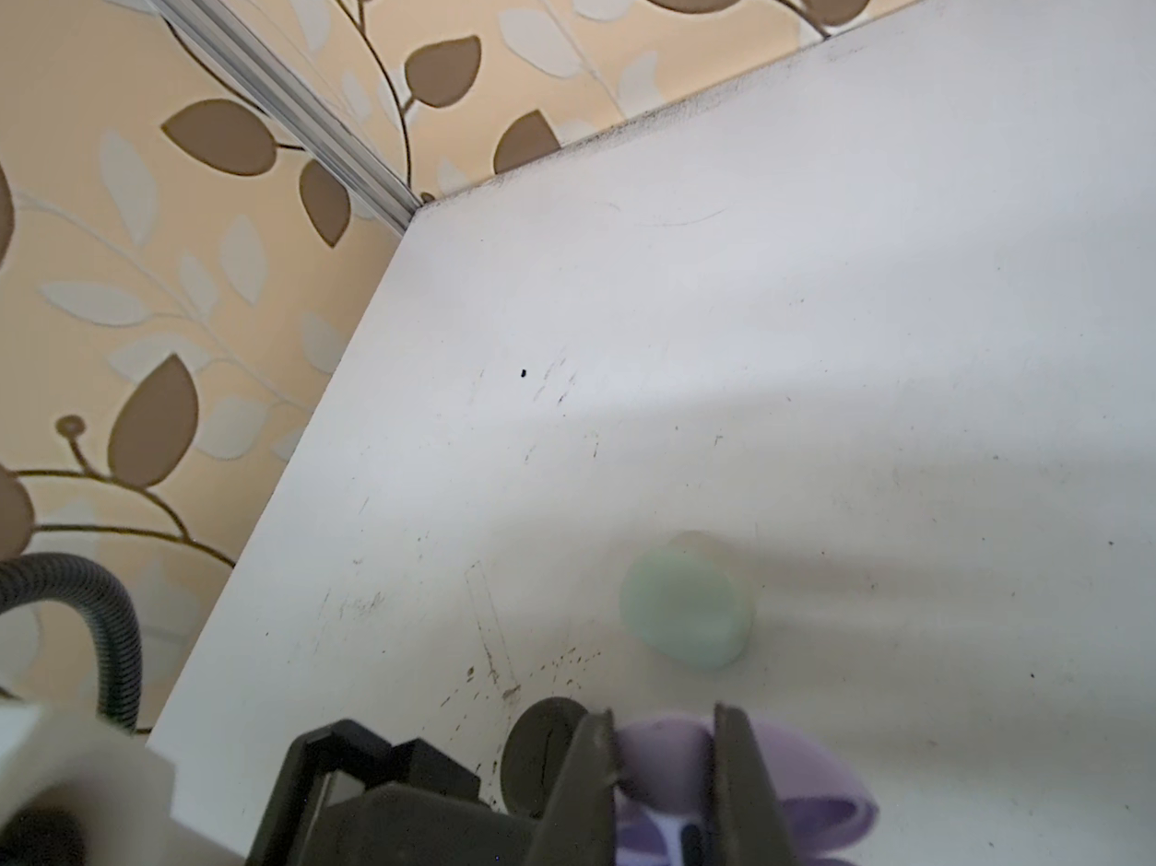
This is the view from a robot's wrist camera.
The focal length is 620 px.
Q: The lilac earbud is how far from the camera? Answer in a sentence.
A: It's about 0.09 metres away.
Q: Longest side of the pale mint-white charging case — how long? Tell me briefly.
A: Around 0.06 metres, longest side.
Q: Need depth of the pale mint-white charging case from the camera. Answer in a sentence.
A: The pale mint-white charging case sits about 0.26 metres away.
